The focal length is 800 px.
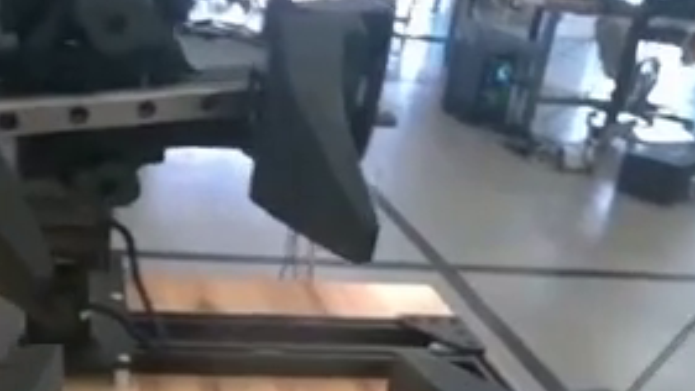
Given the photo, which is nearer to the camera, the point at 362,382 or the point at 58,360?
the point at 58,360

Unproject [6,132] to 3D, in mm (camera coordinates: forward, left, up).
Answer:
(215, 96, 18)

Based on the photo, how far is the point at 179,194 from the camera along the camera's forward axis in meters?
3.49

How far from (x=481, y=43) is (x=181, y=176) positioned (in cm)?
241.1

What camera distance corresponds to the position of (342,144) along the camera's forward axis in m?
0.21

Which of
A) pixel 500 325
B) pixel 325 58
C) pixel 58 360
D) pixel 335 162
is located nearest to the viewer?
pixel 58 360

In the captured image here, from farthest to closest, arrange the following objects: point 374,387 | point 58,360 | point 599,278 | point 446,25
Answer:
point 446,25
point 599,278
point 374,387
point 58,360

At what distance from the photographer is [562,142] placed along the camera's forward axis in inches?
197.49

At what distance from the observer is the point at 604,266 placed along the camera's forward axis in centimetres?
351.7

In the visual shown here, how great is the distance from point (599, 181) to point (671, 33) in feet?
3.52

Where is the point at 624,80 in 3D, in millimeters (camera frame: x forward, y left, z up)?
(5104, -1536, 651)

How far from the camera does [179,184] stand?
11.875ft

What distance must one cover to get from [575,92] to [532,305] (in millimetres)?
2507

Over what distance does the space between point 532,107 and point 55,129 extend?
5086mm

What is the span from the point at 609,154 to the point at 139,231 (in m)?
2.92

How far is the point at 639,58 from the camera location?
5.16 metres

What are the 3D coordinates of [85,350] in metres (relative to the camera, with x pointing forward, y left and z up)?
(0.623, 0.213, -0.126)

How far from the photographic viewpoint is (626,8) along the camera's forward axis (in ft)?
16.75

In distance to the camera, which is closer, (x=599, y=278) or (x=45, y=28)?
(x=45, y=28)

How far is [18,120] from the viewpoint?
214 millimetres

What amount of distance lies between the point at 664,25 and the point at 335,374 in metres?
4.87

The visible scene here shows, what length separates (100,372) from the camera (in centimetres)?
63.4
